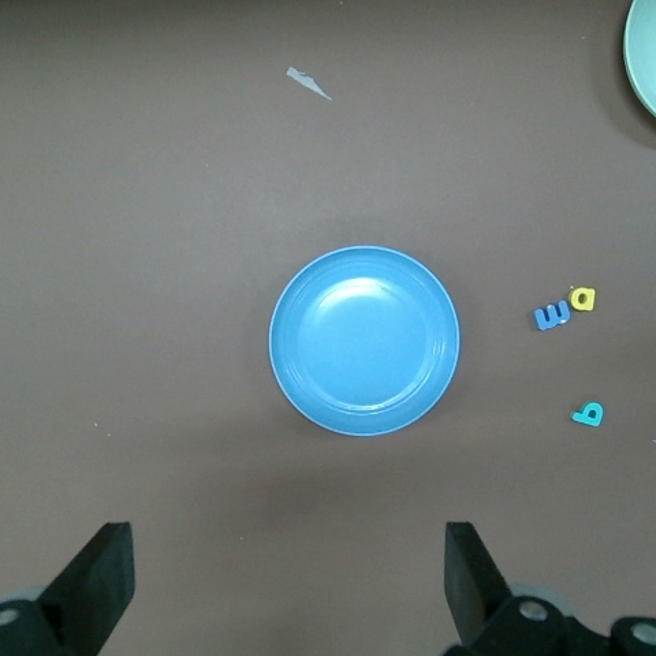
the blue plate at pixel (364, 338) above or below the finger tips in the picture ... above
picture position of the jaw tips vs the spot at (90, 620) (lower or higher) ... higher
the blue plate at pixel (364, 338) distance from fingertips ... 40.8 cm
